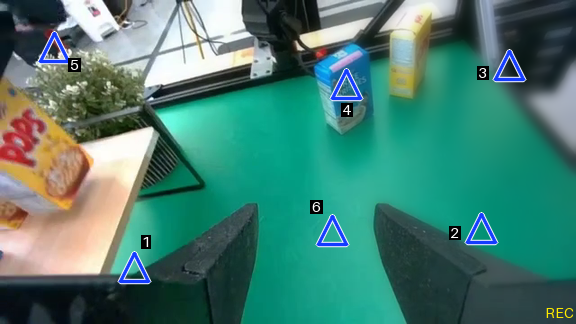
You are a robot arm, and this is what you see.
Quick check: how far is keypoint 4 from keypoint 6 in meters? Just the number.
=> 0.214
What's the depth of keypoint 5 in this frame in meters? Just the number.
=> 3.199
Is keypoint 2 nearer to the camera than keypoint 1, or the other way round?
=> keypoint 2
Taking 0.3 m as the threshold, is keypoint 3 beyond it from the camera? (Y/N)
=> Y
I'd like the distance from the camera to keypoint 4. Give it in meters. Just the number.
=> 0.432
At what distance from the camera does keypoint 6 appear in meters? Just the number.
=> 0.394
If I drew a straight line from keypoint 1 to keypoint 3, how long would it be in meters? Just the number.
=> 0.810
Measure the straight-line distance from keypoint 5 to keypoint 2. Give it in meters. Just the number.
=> 4.260
